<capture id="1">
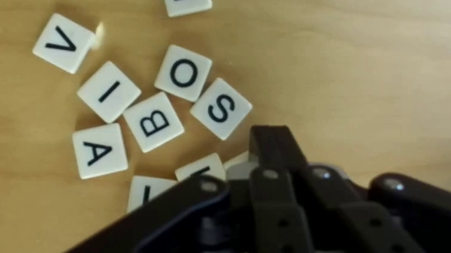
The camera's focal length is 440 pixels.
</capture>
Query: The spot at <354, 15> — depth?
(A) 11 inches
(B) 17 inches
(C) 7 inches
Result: C
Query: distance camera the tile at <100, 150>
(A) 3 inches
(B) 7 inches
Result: B
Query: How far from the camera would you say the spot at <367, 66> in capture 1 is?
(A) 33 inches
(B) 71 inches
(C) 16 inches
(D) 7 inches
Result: D
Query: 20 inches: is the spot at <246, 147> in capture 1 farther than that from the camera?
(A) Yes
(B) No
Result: B
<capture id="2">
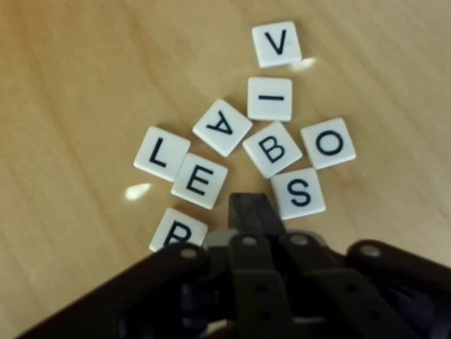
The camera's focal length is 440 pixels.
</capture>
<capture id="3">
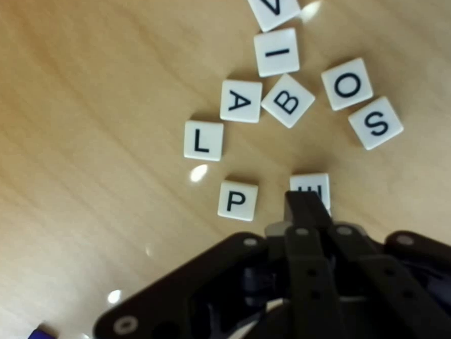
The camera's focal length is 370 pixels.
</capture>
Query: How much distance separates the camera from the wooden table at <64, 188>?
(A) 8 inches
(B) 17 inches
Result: A
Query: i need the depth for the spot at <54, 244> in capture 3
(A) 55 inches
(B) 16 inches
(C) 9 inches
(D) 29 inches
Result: C
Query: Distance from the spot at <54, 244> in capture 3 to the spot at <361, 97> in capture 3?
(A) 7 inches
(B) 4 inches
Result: A
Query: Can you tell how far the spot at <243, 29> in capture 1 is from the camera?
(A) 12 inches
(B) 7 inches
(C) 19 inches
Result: B
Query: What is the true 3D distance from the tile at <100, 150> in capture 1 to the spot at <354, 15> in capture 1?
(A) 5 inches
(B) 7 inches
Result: A
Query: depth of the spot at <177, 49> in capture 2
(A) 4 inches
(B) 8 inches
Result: B
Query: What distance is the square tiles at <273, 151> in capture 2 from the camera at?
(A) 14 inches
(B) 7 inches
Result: B
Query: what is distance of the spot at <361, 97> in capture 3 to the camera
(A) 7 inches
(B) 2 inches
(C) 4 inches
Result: A
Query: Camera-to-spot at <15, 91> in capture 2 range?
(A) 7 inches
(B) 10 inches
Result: A
